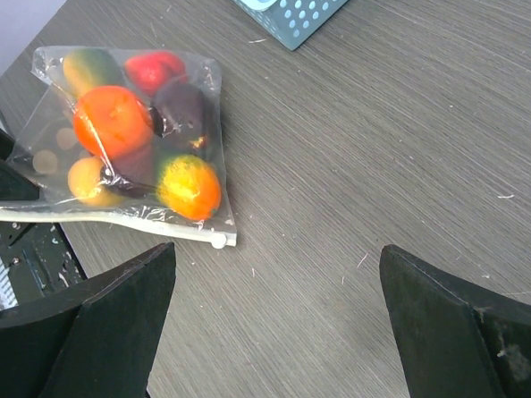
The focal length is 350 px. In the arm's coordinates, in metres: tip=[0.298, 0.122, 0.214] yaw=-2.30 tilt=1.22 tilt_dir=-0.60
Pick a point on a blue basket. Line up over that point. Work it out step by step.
Blue basket: pixel (290, 15)
Where the gripper would land: (347, 293)
Offset right in the image ~ -0.035 m
Offset up in the image ~ 0.291 m
Image right, in the arm's axes = (cos(yaw), sin(yaw)) = (cos(-2.30), sin(-2.30)) = (-0.666, -0.746)
Image up, in the arm's axes = (-sin(yaw), cos(yaw)) = (0.746, -0.666)
Move = offset right * image right + offset up * image up = -0.035 * (-0.666, -0.746) + 0.291 * (0.746, -0.666) = (0.240, -0.168) m
Goal = tip + move = (0.298, 0.122) + (0.240, -0.168) = (0.538, -0.046) m
Distance to move = sqrt(0.240**2 + (-0.168)**2) = 0.293 m
Lined up already (within 0.02 m)? 0.293 >= 0.02, so no
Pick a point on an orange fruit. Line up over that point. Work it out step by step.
Orange fruit: pixel (188, 182)
Where the gripper would land: (347, 293)
Offset right in the image ~ -0.148 m
Offset up in the image ~ 0.110 m
Image right, in the arm's axes = (cos(yaw), sin(yaw)) = (cos(-2.30), sin(-2.30)) = (-0.666, -0.746)
Image up, in the arm's axes = (-sin(yaw), cos(yaw)) = (0.746, -0.666)
Move = offset right * image right + offset up * image up = -0.148 * (-0.666, -0.746) + 0.110 * (0.746, -0.666) = (0.181, 0.037) m
Goal = tip + move = (0.298, 0.122) + (0.181, 0.037) = (0.479, 0.159) m
Distance to move = sqrt(0.181**2 + 0.037**2) = 0.185 m
Lined up already (within 0.02 m)? 0.185 >= 0.02, so no
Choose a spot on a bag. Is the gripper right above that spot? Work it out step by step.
Bag: pixel (120, 142)
Where the gripper would land: (347, 293)
Offset right in the image ~ -0.206 m
Offset up in the image ~ 0.147 m
Image right, in the arm's axes = (cos(yaw), sin(yaw)) = (cos(-2.30), sin(-2.30)) = (-0.666, -0.746)
Image up, in the arm's axes = (-sin(yaw), cos(yaw)) = (0.746, -0.666)
Move = offset right * image right + offset up * image up = -0.206 * (-0.666, -0.746) + 0.147 * (0.746, -0.666) = (0.247, 0.056) m
Goal = tip + move = (0.298, 0.122) + (0.247, 0.056) = (0.545, 0.178) m
Distance to move = sqrt(0.247**2 + 0.056**2) = 0.253 m
Lined up (within 0.02 m)? 0.253 >= 0.02, so no
